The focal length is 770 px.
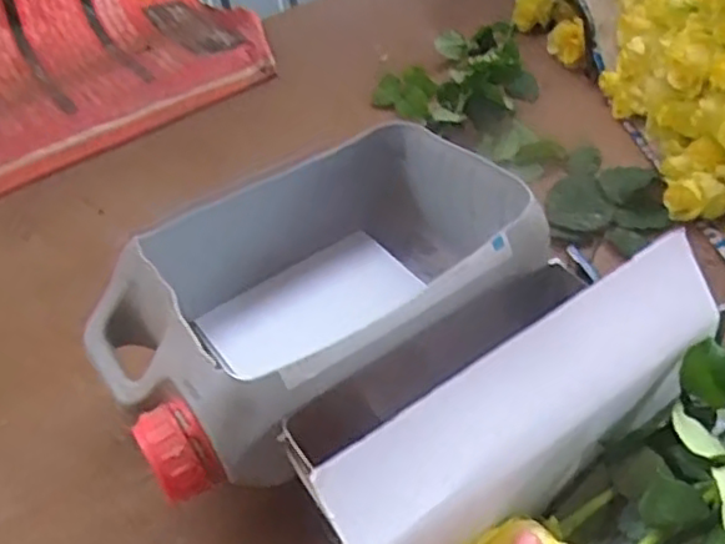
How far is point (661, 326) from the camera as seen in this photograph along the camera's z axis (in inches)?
13.99

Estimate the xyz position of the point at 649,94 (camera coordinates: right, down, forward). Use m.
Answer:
(0.267, -0.165, 0.707)

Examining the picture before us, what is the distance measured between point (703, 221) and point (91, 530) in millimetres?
524

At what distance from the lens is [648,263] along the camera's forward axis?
349mm

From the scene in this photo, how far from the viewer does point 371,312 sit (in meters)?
0.595

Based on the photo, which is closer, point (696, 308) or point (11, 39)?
point (696, 308)

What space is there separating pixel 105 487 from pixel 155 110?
460mm

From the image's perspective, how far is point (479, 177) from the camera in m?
0.542

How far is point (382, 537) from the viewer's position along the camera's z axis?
1.000ft

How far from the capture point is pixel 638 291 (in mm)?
347

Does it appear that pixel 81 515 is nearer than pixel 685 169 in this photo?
Yes

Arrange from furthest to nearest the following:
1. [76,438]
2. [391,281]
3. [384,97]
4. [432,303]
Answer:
[384,97] → [391,281] → [76,438] → [432,303]

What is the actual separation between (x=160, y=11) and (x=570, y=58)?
558 mm

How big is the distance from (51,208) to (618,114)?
21.85 inches

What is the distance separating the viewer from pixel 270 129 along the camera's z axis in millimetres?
822

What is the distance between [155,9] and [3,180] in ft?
1.266

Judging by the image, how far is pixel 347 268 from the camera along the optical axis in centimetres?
62.4

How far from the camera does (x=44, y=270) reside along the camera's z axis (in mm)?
695

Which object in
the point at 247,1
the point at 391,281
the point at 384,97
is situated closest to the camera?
the point at 391,281

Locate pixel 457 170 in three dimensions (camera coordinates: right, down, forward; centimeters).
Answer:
(7.0, -7.5, 56.5)

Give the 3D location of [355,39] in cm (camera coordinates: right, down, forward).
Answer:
(-0.9, -27.4, 91.2)

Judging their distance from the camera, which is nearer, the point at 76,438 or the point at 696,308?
the point at 696,308

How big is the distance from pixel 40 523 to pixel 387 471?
12.26 inches
